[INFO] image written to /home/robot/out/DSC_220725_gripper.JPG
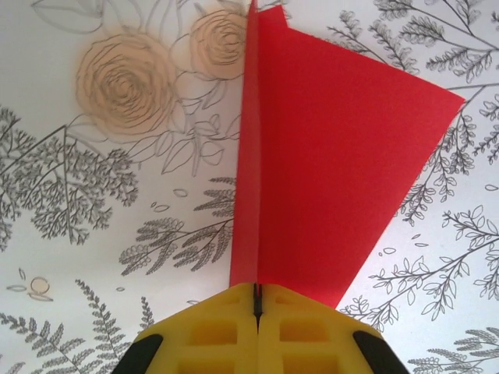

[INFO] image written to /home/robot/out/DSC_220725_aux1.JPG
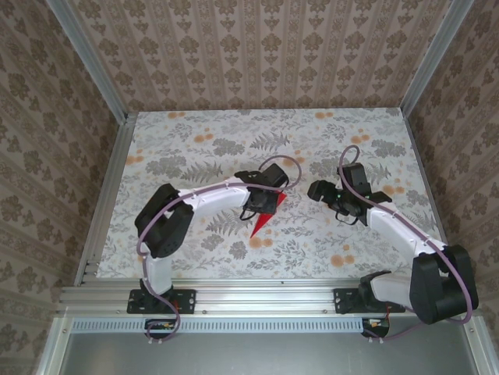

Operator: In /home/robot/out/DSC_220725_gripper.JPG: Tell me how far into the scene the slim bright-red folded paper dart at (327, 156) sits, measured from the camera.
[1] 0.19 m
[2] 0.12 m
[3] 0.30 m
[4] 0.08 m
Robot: 2
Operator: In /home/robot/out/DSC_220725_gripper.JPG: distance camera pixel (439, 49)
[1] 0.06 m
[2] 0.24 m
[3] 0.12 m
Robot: 3
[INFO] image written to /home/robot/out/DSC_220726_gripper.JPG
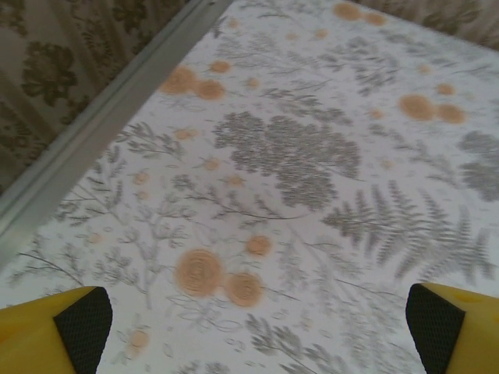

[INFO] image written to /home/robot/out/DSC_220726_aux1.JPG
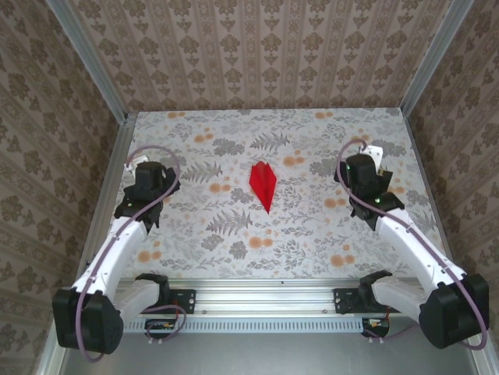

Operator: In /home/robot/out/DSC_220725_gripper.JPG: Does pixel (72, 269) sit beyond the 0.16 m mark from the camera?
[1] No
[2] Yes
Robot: 1
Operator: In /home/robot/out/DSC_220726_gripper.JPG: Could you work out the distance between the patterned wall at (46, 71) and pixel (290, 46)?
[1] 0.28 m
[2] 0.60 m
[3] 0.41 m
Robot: 1
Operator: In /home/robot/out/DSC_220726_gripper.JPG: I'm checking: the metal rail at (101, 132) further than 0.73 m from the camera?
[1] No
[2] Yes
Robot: 1
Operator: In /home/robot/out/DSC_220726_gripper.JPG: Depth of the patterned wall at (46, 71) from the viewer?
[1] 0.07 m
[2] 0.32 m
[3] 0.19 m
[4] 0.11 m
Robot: 2
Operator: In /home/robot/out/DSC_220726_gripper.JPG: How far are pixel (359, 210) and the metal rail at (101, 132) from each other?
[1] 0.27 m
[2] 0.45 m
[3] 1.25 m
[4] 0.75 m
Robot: 1
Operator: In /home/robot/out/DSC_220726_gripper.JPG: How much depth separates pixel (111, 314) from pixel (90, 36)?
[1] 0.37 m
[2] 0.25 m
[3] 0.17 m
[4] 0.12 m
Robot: 2
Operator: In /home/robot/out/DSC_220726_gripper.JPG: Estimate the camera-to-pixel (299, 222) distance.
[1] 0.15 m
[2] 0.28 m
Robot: 2
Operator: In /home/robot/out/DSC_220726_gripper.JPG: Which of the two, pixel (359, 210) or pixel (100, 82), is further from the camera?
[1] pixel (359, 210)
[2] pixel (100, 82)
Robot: 2
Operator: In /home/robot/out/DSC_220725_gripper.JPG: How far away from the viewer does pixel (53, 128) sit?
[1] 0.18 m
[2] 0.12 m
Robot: 2
